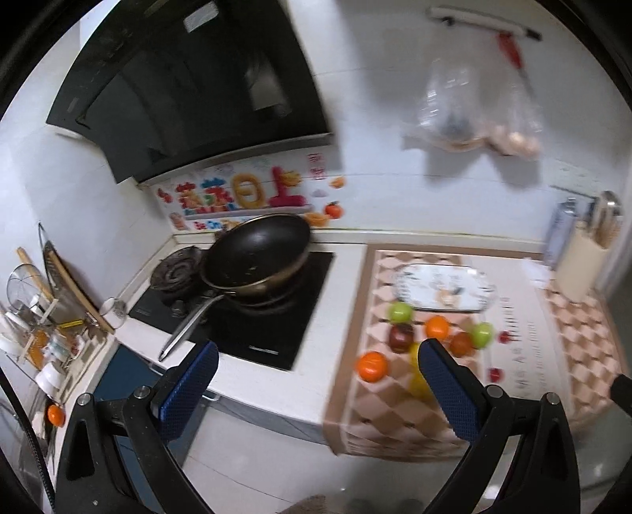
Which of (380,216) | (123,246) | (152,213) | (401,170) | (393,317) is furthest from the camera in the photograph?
(152,213)

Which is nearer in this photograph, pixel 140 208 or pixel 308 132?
pixel 308 132

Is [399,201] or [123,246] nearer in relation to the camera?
[399,201]

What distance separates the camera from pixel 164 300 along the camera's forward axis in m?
0.717

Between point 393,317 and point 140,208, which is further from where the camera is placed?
point 140,208

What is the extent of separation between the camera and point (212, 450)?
937 millimetres

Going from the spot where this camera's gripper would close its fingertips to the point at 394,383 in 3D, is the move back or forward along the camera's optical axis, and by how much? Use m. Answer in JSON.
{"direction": "forward", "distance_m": 0.270}

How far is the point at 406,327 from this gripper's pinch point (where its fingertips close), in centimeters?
35.4

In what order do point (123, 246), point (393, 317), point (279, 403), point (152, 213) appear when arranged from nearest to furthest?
1. point (279, 403)
2. point (393, 317)
3. point (123, 246)
4. point (152, 213)

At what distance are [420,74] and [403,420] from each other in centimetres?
70.2

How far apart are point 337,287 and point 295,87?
1.596ft

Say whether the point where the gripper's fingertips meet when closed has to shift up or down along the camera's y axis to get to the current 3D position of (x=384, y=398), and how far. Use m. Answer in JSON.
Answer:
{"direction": "down", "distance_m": 0.201}

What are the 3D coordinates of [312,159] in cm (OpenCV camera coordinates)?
(-1.6, -29.7, 61.5)

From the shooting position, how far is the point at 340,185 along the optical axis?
648mm

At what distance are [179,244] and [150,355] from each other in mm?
634

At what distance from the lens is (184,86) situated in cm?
38.9

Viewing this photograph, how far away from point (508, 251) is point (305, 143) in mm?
669

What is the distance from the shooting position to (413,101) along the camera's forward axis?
42.9 cm

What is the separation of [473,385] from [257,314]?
572 mm

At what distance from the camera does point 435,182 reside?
21.81 inches

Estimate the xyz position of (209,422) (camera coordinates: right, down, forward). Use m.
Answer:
(-0.620, 0.879, 1.077)

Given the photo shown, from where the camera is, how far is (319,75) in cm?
44.1

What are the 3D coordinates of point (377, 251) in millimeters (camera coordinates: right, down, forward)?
(175, -51, 703)

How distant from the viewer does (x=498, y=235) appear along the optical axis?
581mm

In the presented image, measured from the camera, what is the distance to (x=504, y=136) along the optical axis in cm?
35.6

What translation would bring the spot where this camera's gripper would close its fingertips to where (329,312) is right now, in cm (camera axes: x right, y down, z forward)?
(2.7, 6.9, 43.4)

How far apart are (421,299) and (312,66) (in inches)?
24.22
